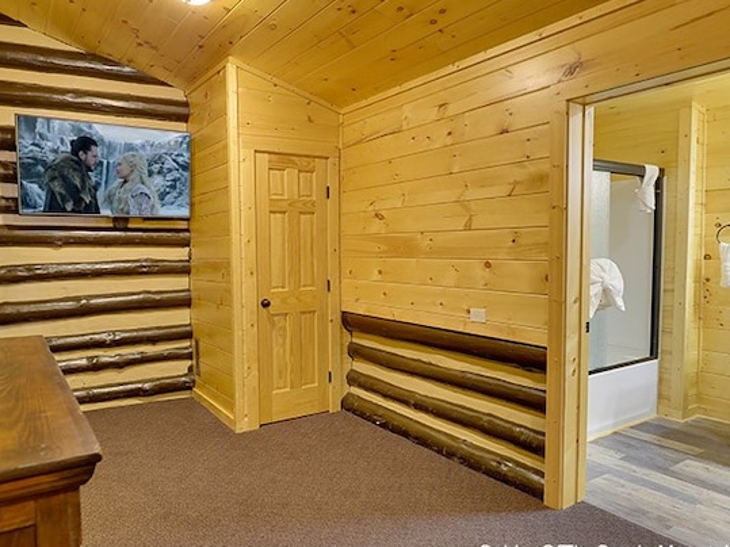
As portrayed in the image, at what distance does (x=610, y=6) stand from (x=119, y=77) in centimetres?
392

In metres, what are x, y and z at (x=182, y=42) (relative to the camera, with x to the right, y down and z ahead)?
(-1.35, -1.71, 3.91)

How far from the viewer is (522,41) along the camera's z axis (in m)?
2.86

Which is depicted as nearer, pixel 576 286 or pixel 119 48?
pixel 576 286

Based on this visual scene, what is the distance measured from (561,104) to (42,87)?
13.2 feet

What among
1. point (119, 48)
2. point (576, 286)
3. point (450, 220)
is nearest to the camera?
point (576, 286)

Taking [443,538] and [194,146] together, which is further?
[194,146]

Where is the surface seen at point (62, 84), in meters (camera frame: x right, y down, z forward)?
(-2.50, -1.57, 4.38)

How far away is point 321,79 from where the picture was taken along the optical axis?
13.0ft

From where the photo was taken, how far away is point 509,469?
3.05 meters

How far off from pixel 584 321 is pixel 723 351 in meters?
2.38

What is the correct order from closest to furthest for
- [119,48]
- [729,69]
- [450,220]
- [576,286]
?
[729,69], [576,286], [450,220], [119,48]

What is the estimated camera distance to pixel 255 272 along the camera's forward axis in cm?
405

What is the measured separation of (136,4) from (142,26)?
0.30 m

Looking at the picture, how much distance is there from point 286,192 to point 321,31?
1.29 m

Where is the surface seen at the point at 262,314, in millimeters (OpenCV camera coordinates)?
(-804, 323, 4122)

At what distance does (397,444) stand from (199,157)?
2892 millimetres

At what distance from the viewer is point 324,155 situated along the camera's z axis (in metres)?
4.34

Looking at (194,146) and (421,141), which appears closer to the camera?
(421,141)

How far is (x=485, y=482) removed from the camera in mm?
3096

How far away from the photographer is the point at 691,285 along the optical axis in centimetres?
440

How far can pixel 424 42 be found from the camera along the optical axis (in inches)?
124

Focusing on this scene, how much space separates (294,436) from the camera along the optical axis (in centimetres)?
388
